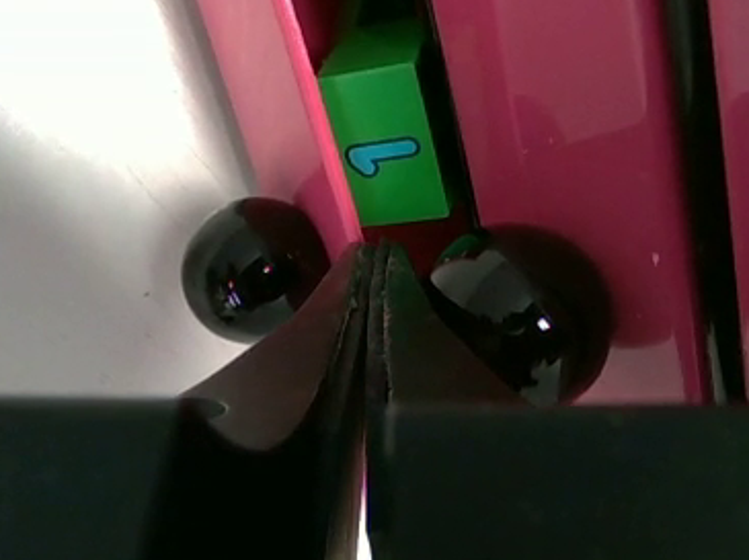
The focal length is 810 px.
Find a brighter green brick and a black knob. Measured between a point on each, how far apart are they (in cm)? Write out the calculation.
Brighter green brick: pixel (370, 78), depth ≈ 14.1 cm
Black knob: pixel (255, 261), depth ≈ 15.8 cm
Difference across the image ≈ 4.1 cm
Depth difference = 15.8 - 14.1 = 1.7 cm
Total distance = √(difference across the image² + depth difference²) = √(4.1² + 1.7²) = 4.4 cm
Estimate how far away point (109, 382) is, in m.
0.191
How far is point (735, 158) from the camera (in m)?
0.089
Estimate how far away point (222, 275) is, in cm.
15.9
